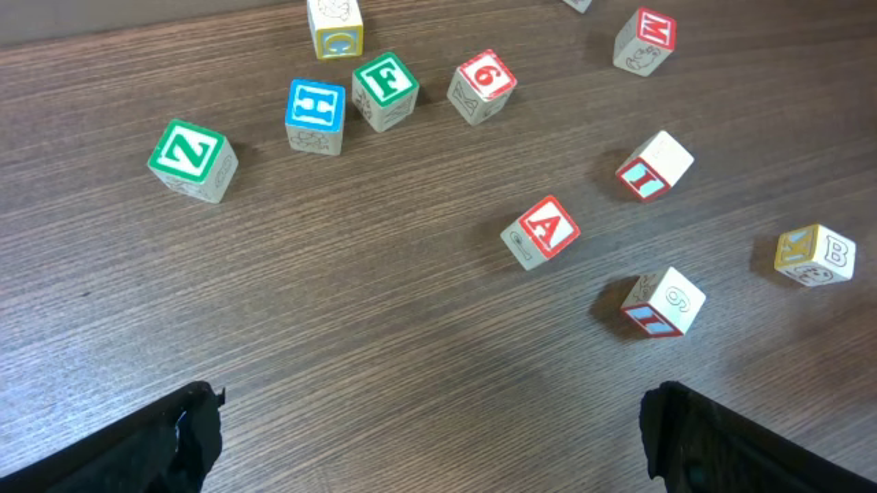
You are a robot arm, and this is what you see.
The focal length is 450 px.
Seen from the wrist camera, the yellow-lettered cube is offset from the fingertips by 0.25 metres to the right.
